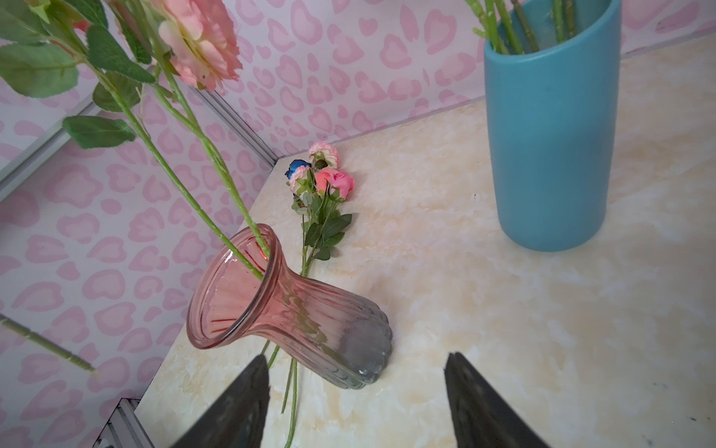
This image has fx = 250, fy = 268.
sideways offset of the blue vase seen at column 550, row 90 from fingertips ... right by 124 millimeters
range to the pink rose seen at column 197, row 27 ... 149 millimeters
depth to the blue vase ... 157 millimeters
tool-frame up/down offset to the pink rose seen at column 197, row 27 ... up by 119 millimeters
